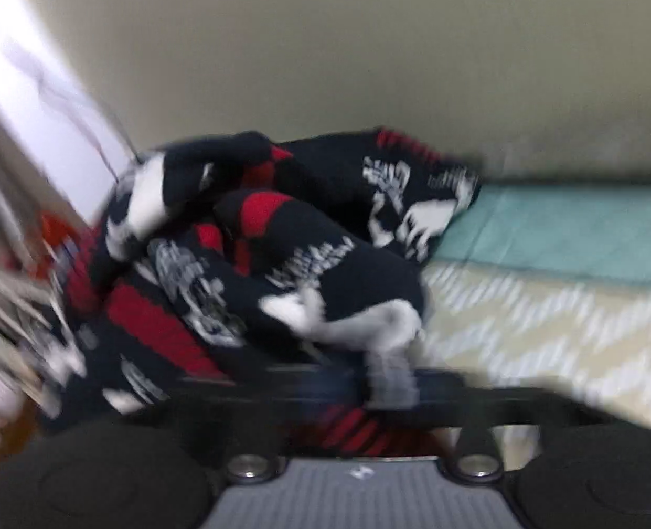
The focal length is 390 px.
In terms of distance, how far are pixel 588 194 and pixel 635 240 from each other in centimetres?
5.3

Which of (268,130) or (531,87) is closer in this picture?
(531,87)

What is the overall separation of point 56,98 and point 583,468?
784 mm

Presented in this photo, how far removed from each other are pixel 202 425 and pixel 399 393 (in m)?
0.047

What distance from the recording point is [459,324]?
21.2 centimetres

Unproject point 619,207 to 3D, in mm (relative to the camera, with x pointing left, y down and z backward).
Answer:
(-182, -36, -191)

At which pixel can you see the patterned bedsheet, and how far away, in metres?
(588, 328), 0.162 metres

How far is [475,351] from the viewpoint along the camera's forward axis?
19.5 centimetres

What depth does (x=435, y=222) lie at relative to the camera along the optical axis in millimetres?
260

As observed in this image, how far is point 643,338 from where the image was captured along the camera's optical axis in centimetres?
13.8

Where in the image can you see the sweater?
(273,265)

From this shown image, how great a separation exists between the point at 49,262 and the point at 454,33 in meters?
0.814

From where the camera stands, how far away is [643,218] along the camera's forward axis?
0.175 m

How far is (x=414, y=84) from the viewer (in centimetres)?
29.2

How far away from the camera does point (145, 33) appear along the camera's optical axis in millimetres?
385

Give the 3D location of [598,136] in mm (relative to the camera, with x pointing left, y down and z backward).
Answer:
(-185, -89, -209)

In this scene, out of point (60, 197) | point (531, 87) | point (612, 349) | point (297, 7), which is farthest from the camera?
point (60, 197)

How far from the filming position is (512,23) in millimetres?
207

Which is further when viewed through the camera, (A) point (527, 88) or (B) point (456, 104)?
(B) point (456, 104)
